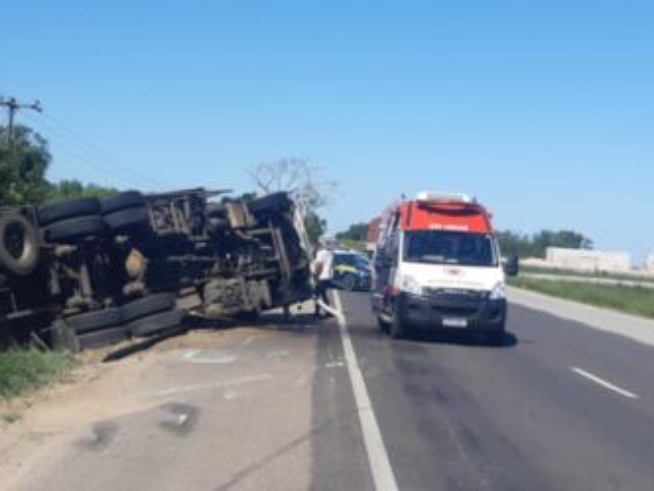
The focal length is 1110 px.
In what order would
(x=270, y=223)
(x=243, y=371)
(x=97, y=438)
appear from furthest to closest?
(x=270, y=223) > (x=243, y=371) > (x=97, y=438)

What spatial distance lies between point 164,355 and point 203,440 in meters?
7.64

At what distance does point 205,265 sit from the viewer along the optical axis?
2083cm

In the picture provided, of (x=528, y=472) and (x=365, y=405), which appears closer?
(x=528, y=472)

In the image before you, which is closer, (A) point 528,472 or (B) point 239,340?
(A) point 528,472

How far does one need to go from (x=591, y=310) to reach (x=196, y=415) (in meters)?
30.1

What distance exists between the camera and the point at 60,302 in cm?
1732

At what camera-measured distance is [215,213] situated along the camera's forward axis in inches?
832

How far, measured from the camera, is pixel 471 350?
67.6 feet

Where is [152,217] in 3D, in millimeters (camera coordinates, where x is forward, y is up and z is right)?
(19469, 487, -3094)

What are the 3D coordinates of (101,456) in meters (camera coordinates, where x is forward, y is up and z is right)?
(9.55, -1.84, -1.97)

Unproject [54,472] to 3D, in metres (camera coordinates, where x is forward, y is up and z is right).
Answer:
(8.84, -1.84, -2.21)

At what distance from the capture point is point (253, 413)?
39.8 feet

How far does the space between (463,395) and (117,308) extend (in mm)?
6281

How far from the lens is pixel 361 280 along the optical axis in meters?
43.5

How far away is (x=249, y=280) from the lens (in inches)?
845

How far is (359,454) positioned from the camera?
9901 millimetres

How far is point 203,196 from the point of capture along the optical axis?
20495 millimetres

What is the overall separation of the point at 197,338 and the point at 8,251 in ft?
17.8

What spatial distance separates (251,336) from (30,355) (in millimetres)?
6755

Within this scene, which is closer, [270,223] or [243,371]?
[243,371]

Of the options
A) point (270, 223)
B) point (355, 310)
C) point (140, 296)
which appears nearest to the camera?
point (140, 296)

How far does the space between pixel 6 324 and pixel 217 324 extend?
6.64 metres
